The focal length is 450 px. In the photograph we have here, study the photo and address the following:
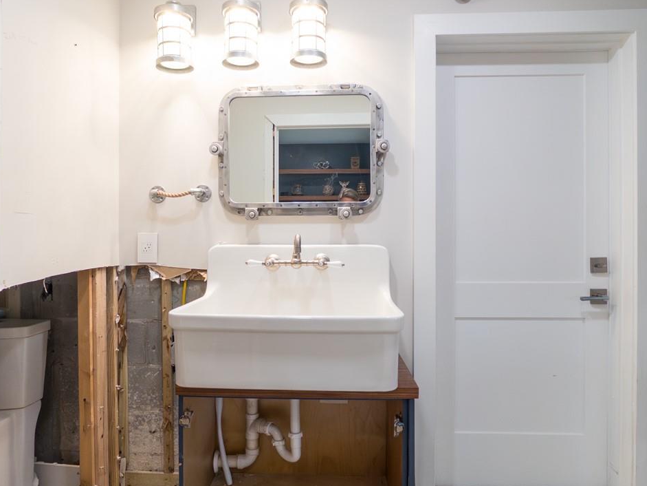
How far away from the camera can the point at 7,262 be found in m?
1.12

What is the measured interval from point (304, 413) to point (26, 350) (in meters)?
1.02

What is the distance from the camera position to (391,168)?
1.67 m

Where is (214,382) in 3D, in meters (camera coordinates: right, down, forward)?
(-0.31, 0.39, 1.26)

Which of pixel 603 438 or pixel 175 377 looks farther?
pixel 603 438

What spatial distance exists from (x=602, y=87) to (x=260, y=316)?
1597mm

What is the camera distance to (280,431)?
1712mm

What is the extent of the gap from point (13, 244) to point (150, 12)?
105 centimetres

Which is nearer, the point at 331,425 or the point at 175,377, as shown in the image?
the point at 175,377

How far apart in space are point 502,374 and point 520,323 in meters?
0.22

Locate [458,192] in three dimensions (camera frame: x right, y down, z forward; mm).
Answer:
(528, -200, 1784)

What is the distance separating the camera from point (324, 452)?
1725mm

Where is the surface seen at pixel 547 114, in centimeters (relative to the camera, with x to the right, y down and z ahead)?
(87, -50, 178)

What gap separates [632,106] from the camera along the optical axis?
1.65m

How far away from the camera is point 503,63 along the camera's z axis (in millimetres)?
1775

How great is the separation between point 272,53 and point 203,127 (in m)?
0.38

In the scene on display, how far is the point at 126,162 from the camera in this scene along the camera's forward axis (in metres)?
1.70

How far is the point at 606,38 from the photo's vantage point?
1694 mm

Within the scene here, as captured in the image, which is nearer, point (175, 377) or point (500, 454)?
point (175, 377)

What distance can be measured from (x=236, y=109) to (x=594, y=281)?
1.54 meters

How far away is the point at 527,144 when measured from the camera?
5.84 feet
